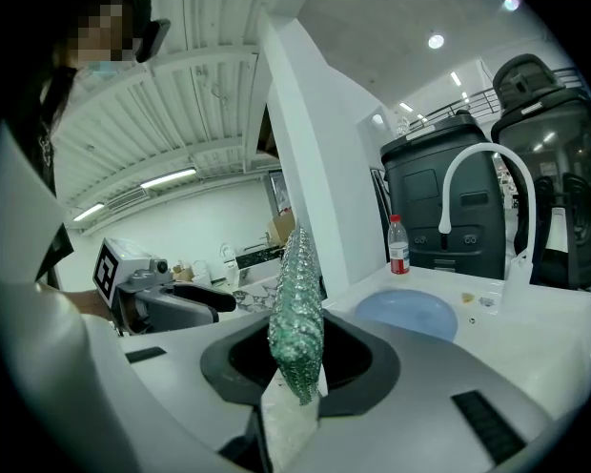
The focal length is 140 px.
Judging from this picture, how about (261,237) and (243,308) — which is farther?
(261,237)

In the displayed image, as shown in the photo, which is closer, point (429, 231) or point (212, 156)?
point (429, 231)

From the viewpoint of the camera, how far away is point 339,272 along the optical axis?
56.1 centimetres

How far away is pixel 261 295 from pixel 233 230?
3307 mm

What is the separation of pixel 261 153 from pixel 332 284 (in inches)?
121.18

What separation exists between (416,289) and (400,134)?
25.11 inches

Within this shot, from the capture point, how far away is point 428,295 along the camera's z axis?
289mm

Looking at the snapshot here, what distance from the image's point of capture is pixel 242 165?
336.5cm

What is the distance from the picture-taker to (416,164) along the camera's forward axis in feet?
1.606

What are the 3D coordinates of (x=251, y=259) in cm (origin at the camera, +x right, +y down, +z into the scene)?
(-48.0, 25.2, 151.2)

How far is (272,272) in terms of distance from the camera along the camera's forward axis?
1.156 m

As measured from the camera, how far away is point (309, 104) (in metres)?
0.451

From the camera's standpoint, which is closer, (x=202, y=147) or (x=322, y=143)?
(x=322, y=143)

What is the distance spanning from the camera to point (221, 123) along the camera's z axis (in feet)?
6.115

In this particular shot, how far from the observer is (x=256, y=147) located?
102.18 inches

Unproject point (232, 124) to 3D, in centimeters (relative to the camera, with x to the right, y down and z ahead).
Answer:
(-108.2, -188.3, 197.0)

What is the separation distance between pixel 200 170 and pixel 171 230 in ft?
5.658
